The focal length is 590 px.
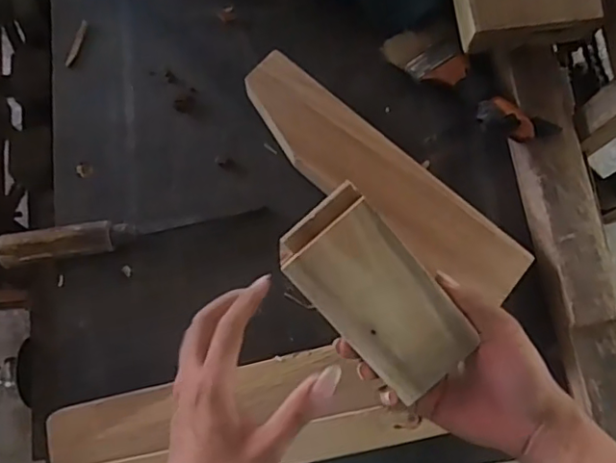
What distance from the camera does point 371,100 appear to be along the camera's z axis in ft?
2.092

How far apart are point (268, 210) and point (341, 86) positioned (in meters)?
0.164

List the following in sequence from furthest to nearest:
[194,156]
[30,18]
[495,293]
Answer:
[30,18], [194,156], [495,293]

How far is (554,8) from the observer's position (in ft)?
1.776

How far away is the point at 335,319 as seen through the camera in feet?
1.240

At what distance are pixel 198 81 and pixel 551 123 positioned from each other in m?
0.367

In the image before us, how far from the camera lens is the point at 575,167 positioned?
56.0cm

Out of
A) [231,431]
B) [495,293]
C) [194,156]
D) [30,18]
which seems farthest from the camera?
[30,18]

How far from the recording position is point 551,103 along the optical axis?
58.9cm

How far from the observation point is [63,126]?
628 mm

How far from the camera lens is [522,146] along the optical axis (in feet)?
1.905

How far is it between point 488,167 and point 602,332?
0.637 ft

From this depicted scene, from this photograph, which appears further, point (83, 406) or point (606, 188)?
point (606, 188)

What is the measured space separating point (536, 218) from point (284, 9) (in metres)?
0.355

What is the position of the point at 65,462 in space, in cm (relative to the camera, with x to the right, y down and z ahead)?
(-21.7, 20.7, 52.8)

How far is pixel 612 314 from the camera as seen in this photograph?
0.534 metres

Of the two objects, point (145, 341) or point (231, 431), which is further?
point (145, 341)

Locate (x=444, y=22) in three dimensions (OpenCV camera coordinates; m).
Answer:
(0.148, -0.226, 0.635)

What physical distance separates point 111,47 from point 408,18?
33.1cm

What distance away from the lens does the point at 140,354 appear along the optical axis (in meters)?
0.565

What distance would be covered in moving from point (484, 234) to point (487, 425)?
20.3 centimetres

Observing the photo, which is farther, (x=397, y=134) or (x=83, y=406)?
(x=397, y=134)

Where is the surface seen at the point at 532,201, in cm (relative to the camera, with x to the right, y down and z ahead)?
(22.3, -3.0, 58.0)
